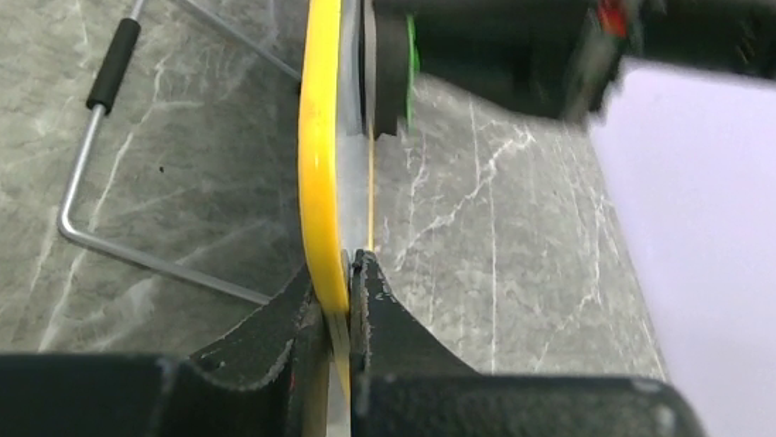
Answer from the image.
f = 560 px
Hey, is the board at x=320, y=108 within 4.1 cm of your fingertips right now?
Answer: no
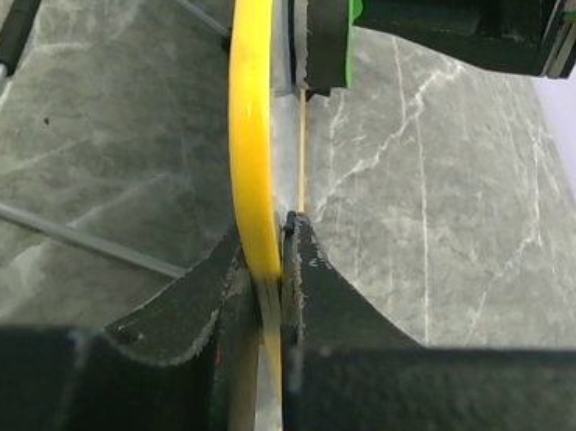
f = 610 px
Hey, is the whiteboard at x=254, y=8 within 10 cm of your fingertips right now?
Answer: yes
